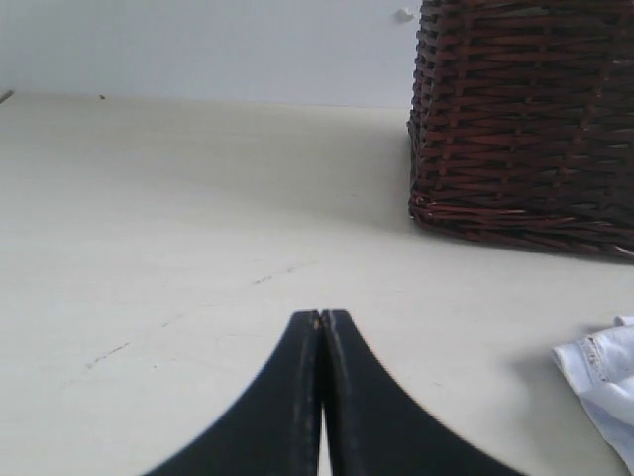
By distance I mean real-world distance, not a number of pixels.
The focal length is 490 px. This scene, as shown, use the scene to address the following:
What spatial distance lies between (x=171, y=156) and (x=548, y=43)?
377 millimetres

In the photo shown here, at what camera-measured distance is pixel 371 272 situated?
1.294 ft

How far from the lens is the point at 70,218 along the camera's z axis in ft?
1.415

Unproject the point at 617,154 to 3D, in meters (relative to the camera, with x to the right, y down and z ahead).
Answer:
(0.226, -0.046, 0.368)

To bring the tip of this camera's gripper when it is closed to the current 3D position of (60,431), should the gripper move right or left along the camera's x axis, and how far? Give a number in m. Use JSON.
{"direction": "left", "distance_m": 0.142}

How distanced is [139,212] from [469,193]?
291 millimetres

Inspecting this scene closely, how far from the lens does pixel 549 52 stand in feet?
1.089

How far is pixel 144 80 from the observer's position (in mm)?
648

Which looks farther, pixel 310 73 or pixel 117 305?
pixel 310 73

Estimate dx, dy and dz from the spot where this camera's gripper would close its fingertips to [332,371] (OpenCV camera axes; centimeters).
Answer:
(0.1, -0.4, -3.1)

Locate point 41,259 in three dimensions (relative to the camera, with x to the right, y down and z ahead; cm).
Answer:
(-21.5, 3.4, 38.6)

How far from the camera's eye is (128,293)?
0.361m

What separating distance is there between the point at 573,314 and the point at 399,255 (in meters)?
0.135

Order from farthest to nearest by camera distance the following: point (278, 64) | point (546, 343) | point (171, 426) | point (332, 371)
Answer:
point (278, 64) > point (546, 343) > point (171, 426) > point (332, 371)

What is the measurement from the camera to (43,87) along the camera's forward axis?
0.653 m

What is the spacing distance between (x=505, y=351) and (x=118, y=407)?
0.818 ft

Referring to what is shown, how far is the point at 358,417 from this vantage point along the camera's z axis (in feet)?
0.235

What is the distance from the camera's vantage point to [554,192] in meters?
0.396

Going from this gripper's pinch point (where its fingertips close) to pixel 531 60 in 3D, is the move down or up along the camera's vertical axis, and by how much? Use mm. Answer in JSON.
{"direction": "up", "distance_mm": 138}

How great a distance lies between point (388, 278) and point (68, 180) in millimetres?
324

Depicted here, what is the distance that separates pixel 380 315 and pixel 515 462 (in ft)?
0.401

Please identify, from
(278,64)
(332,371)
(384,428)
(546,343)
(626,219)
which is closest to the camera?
(384,428)

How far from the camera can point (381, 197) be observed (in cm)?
48.8

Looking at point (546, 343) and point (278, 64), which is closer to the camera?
point (546, 343)

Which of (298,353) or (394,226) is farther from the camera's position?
(394,226)

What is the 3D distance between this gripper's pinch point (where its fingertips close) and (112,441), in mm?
208

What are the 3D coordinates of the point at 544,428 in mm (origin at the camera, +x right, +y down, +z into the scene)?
(134, 124, 288)
